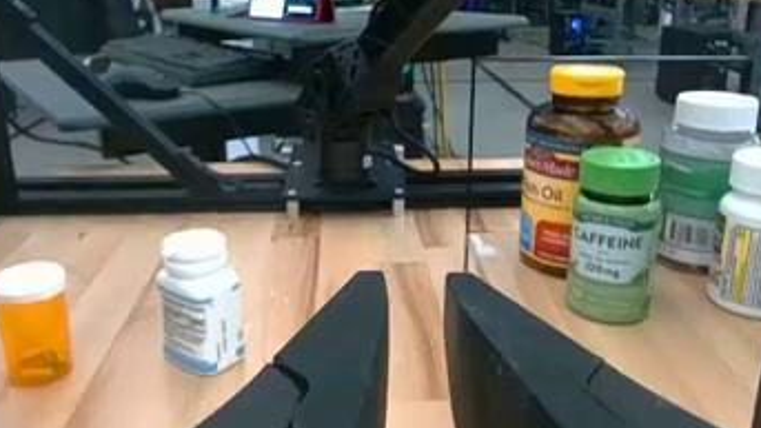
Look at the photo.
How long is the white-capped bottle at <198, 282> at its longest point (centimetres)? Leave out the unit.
9.1

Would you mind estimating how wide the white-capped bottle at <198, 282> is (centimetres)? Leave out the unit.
4.8

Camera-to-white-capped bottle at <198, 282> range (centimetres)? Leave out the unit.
43.7

